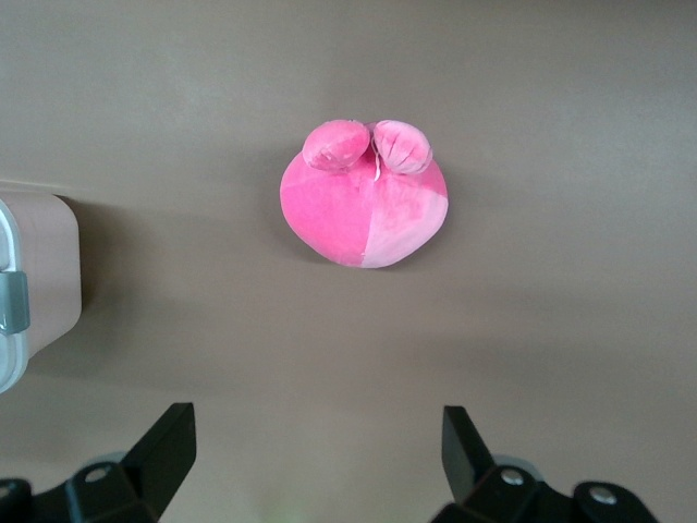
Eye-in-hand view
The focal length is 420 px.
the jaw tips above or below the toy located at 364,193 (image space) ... below
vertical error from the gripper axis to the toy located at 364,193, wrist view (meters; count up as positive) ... 0.10
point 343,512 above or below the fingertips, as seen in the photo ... below
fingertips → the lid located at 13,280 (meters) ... 0.41
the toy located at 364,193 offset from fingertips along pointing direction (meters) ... 0.24
